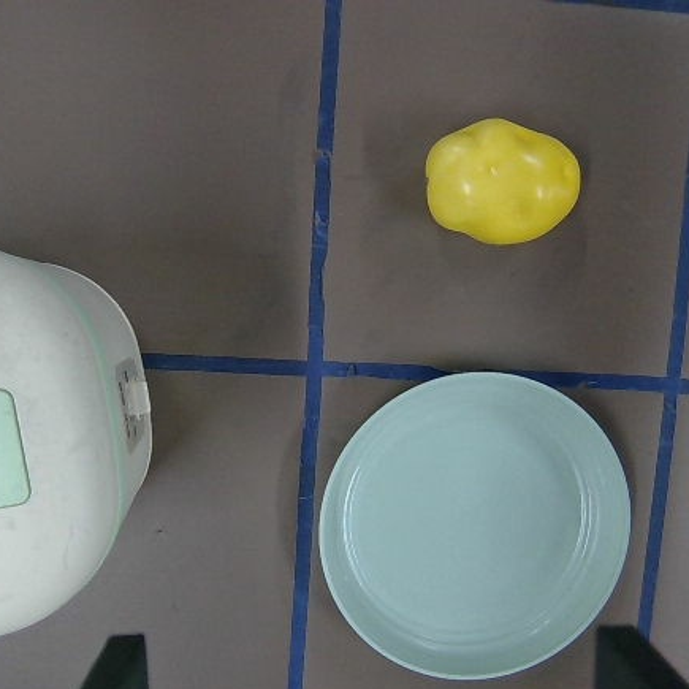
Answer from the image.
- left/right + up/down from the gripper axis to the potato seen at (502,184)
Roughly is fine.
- Move the gripper 10 cm to the right and 14 cm up.
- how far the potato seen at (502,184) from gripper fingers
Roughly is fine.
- About 32 cm from the potato seen at (502,184).
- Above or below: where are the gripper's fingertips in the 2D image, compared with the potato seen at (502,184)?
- The gripper's fingertips appear below the potato seen at (502,184) in the 2D image.
